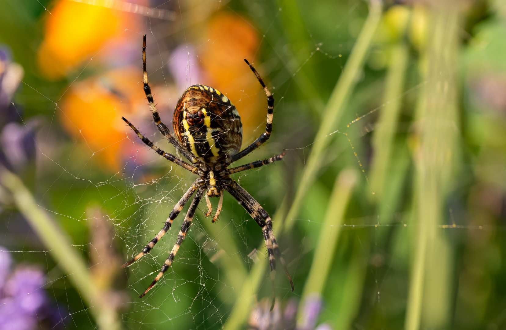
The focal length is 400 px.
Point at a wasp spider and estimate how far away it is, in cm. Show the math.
Pixel: (210, 160)
Endpoints: (145, 37), (272, 304)
Size in pixels = sqrt((272 - 145)^2 + (304 - 37)^2) = 296 px
Real size ≈ 4.9 cm
Distance = focal length * real size / size in pixels = 400 * 4.9 / 296 = 6.6 cm
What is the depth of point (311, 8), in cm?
8.3
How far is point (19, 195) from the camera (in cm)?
5.9
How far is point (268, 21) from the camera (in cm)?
8.4
